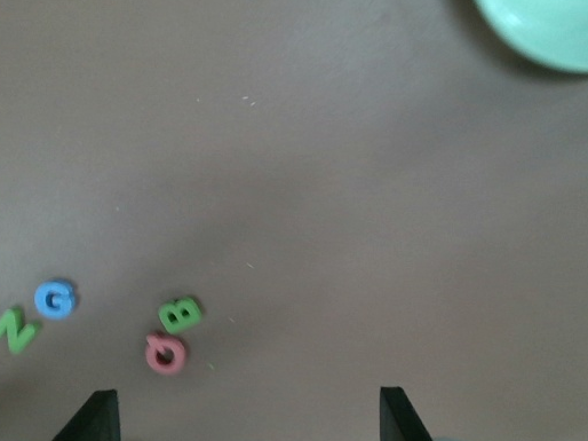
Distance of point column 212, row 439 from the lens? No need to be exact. 40 centimeters
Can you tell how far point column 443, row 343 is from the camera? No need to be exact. 38 centimeters
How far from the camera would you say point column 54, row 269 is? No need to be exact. 36 centimeters
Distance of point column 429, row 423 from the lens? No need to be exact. 40 centimeters
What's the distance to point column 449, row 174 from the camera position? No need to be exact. 35 centimeters
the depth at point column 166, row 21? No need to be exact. 32 centimeters
